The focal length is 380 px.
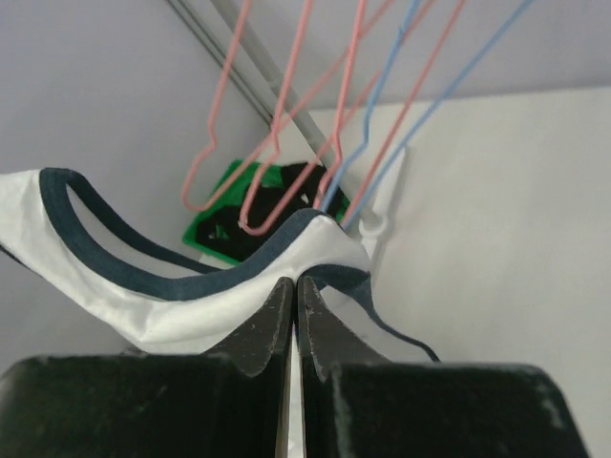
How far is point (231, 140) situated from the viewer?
3.352 ft

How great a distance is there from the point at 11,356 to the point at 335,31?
2.952 ft

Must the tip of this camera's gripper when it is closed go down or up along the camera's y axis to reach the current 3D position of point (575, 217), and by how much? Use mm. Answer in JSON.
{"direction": "up", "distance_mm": 41}

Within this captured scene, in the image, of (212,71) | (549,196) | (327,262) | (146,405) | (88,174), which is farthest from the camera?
(212,71)

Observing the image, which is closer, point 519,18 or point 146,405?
point 146,405

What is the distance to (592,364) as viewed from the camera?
430 mm

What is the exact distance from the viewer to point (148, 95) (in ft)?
2.731

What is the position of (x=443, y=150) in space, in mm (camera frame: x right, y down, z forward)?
(260, -154, 701)

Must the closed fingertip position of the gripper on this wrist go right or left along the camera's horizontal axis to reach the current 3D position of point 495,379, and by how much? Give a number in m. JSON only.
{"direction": "right", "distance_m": 0.021}

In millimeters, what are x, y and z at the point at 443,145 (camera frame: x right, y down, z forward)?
(262, -165, 707)

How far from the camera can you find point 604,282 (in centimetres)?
46.4

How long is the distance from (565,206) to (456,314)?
22.2 cm

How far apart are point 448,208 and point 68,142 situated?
729 mm

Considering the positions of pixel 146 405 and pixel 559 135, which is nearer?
pixel 146 405

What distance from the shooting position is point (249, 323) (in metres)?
0.095

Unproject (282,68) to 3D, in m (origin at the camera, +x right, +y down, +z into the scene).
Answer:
(-0.057, -0.399, 0.905)

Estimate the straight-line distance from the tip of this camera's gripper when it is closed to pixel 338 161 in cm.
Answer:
40.9

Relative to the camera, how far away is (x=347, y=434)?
3.1cm

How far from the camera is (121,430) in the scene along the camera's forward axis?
0.030 meters

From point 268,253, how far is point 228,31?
845 millimetres

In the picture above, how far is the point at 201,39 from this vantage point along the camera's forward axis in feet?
2.935

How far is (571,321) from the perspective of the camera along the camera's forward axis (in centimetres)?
46.1

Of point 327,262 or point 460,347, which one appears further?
point 460,347

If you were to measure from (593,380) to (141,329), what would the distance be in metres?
0.484

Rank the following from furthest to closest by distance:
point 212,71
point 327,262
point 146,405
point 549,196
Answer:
point 212,71
point 549,196
point 327,262
point 146,405

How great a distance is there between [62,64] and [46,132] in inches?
5.22

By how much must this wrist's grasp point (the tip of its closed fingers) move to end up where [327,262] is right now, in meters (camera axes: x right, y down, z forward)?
(0.014, -0.006, 0.029)
